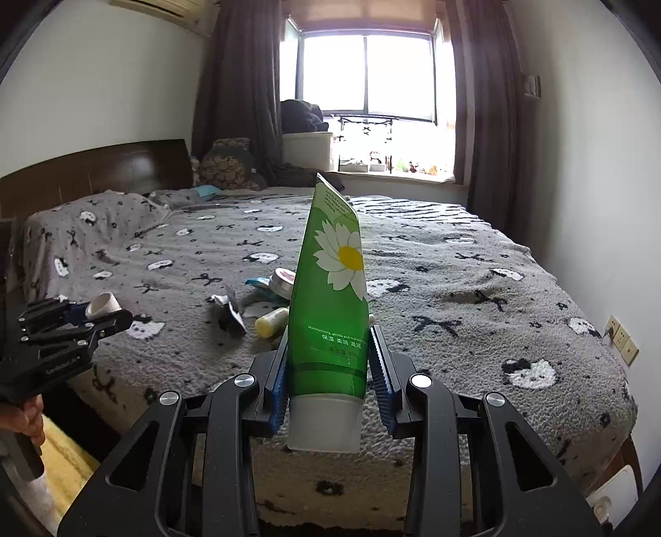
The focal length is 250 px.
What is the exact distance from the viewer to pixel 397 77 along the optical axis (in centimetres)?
193.1

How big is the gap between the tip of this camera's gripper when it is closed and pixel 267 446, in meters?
0.174

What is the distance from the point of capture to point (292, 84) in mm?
2081

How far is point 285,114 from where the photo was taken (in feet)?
5.419

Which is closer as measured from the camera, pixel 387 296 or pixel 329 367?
pixel 329 367

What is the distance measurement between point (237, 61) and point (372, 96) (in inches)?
53.00

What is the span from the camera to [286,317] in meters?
0.365

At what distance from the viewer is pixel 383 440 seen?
20.5 centimetres

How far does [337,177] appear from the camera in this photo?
1.778 m

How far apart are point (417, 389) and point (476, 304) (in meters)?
0.435

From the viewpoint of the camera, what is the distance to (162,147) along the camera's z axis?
1377mm

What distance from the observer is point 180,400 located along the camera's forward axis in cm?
6.0

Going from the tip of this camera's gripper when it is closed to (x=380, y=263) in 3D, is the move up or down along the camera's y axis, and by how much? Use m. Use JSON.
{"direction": "up", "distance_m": 0.056}

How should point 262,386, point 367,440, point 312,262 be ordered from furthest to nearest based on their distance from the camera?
point 367,440 > point 312,262 > point 262,386

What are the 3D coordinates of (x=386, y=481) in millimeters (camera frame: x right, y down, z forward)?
(55, 201, 178)

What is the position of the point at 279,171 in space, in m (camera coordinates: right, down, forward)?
(-0.365, -0.745, 1.761)

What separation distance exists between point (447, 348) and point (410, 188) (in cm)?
161.2

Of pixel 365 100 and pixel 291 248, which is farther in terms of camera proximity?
pixel 365 100

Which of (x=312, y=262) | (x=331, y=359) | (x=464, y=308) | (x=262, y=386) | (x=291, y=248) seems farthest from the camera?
(x=291, y=248)

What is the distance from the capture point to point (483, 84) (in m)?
1.158

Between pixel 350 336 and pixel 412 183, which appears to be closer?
pixel 350 336

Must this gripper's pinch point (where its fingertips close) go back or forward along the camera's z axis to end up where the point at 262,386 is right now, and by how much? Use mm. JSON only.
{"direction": "back", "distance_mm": 56}

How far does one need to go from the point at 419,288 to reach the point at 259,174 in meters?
1.669

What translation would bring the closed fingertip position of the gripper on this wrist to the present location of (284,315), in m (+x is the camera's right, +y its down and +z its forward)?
(-0.066, 0.028, 0.238)

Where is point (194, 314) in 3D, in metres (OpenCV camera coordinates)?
(-0.232, 0.075, 0.392)

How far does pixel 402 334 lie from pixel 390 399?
30.0 centimetres

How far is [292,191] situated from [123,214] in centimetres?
108.8
